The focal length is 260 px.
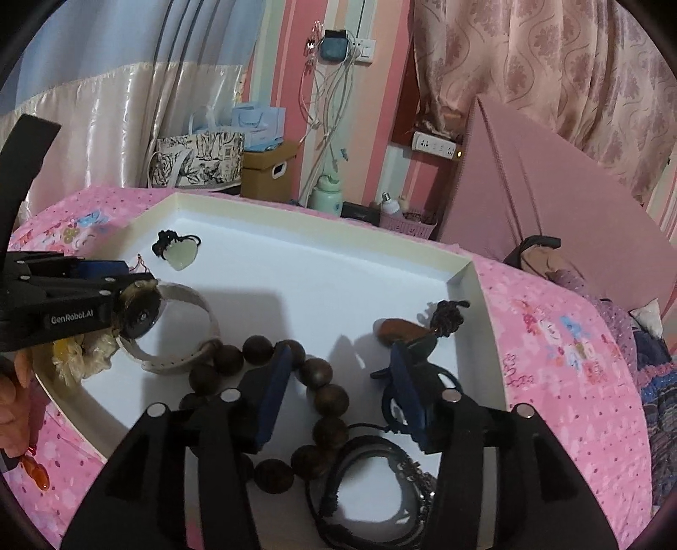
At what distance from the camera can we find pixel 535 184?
638mm

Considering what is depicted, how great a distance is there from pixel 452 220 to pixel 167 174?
0.815 m

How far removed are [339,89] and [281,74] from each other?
0.711ft

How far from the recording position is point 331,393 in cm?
12.8

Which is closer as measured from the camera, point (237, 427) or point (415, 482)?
point (237, 427)

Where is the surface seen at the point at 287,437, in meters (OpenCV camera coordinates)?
(-0.028, 0.086, 0.121)

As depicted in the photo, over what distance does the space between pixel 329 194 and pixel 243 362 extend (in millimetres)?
783

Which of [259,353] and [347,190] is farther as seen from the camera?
[347,190]

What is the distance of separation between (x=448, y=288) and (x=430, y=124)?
730 mm

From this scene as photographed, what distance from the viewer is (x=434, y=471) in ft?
0.367

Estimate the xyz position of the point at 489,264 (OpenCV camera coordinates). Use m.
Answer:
(0.186, -0.017, 0.285)

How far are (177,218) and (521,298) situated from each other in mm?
396

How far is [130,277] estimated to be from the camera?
5.19 inches

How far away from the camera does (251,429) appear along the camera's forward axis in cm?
6.5

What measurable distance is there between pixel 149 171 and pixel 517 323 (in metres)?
0.769

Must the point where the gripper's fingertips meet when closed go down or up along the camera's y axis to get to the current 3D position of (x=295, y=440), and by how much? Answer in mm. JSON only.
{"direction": "down", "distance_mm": 51}

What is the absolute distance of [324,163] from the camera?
0.856 meters

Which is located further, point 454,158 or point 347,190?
point 347,190

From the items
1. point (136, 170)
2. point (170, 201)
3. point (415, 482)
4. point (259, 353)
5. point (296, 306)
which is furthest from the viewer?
point (136, 170)

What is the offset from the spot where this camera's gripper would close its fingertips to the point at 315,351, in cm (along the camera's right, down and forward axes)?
(-1.7, 1.2, 3.9)

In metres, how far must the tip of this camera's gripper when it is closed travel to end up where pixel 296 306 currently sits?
0.075

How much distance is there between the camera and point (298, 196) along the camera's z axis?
3.154 ft

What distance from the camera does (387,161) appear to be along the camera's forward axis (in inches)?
32.51

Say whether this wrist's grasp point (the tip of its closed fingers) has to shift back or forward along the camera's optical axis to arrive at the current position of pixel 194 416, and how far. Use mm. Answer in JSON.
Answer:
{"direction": "back", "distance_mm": 65}

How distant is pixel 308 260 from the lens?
236 millimetres

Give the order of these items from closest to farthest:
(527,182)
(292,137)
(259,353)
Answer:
(259,353), (527,182), (292,137)

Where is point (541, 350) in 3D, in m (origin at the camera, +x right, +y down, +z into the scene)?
(0.184, 0.066, 0.178)
